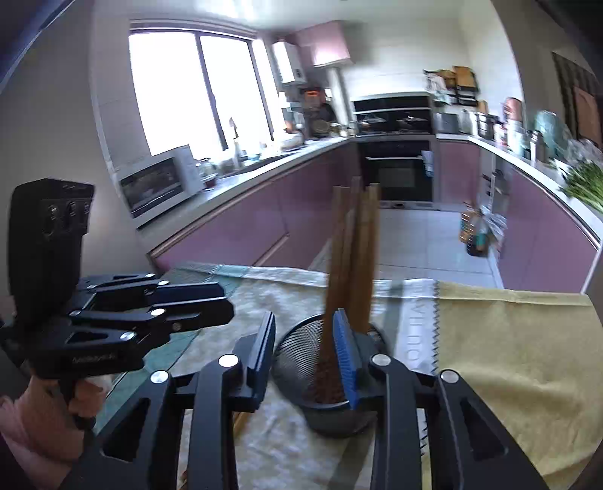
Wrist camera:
- Measure the spot at pixel 188,188 to the spot at pixel 452,184, straight line.
a: 2.254 meters b: 3.565 meters
- a
- Measure the spot at pixel 297,127 to the spot at pixel 367,196, straight line.
a: 2.380 meters b: 3.765 meters
- a
- Measure the spot at pixel 185,95 to the spot at pixel 126,250, straight line.
a: 2.519 meters b: 1.471 meters c: 7.384 meters d: 4.313 meters
- b
- Is the spot at pixel 126,250 located more distant from the camera compared to the spot at pixel 297,127?
a: Yes b: No
- b
- Depth reading at the spot at pixel 452,184?
a: 1.859 meters b: 2.808 meters c: 4.241 meters
- a
- Where along the depth axis is the spot at pixel 367,196, counting from the camera?
a: 0.286 meters b: 0.178 meters
- b
